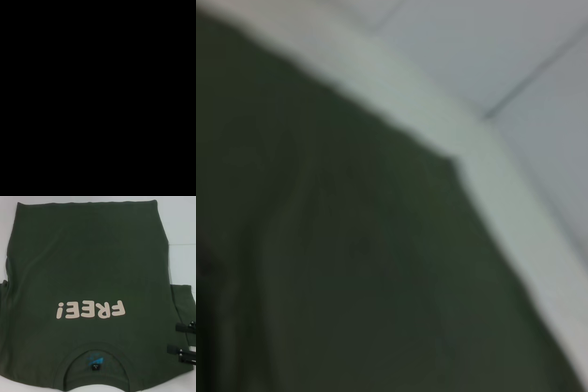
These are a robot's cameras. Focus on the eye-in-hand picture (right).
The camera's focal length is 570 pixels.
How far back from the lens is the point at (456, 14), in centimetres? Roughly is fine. 107 centimetres
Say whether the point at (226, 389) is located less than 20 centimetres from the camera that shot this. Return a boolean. false
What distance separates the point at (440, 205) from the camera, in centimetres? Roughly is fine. 73 centimetres
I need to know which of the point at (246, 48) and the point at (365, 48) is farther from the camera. the point at (365, 48)
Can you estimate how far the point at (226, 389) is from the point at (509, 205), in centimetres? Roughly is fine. 76 centimetres
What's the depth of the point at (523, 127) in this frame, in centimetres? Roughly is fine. 122 centimetres
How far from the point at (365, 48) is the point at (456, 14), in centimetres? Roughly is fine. 18 centimetres
